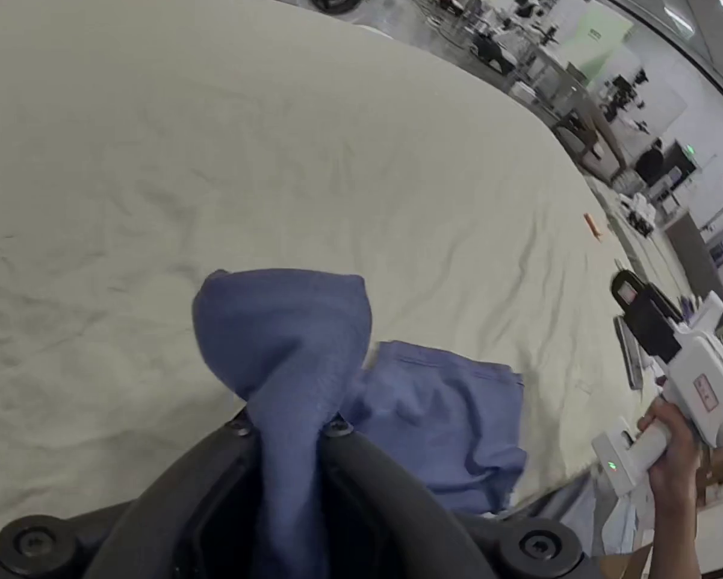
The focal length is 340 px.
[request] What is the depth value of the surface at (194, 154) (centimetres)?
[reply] 32.8cm
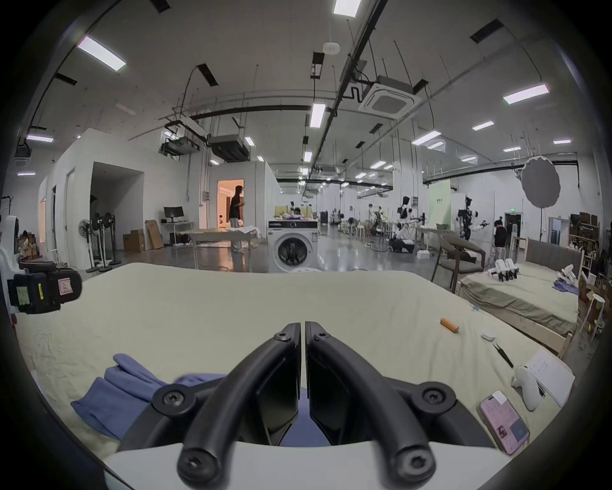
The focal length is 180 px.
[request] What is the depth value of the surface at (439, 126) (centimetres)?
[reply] 538.3cm
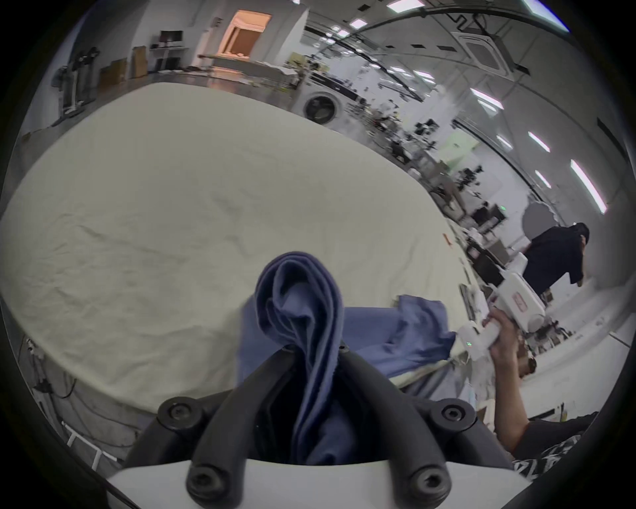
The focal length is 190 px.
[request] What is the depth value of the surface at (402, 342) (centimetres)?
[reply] 30.8cm
